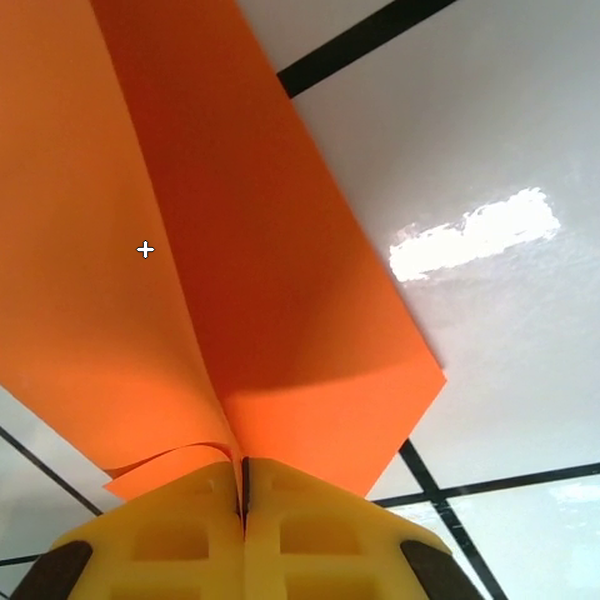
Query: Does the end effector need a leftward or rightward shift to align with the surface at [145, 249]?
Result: Left
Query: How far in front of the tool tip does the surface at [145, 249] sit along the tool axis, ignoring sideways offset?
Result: 1.5 cm
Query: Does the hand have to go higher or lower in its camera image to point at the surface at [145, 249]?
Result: Up
